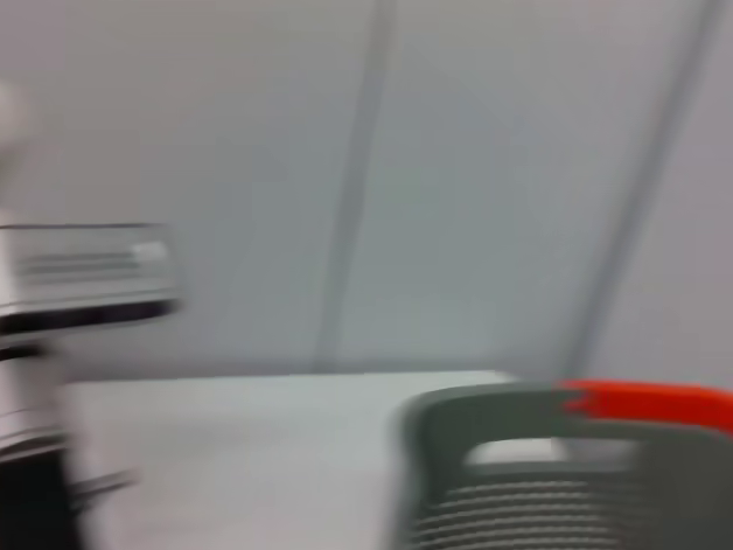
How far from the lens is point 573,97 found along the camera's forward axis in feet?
2.062

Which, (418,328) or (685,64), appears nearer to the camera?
(685,64)

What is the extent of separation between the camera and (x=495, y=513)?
18.45 inches

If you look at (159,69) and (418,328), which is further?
(418,328)

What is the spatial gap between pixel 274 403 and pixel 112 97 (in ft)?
1.015

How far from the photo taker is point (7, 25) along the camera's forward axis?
53.6 centimetres

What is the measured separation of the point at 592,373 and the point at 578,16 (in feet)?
1.300

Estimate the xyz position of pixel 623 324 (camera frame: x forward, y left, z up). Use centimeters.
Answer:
(76.4, -27.7, -5.3)

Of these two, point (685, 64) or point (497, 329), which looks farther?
point (497, 329)

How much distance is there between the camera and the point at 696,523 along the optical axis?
1.589 feet

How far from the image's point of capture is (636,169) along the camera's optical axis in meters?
0.677

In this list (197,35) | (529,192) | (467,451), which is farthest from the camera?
(529,192)

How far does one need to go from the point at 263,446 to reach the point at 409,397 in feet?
0.536

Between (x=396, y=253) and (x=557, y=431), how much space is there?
0.930ft

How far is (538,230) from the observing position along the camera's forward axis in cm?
69.8

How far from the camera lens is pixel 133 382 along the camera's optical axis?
68.6cm

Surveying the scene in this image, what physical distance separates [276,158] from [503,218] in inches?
8.92

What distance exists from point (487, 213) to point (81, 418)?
0.416 metres

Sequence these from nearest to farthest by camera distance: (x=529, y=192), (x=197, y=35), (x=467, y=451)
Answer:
(x=467, y=451) → (x=197, y=35) → (x=529, y=192)

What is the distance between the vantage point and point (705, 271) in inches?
26.06

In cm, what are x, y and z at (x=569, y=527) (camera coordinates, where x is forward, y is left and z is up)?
(48.7, -13.9, -17.3)

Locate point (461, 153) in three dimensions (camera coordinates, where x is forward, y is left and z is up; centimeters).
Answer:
(64.1, -8.6, 11.0)

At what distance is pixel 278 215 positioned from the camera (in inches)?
25.45
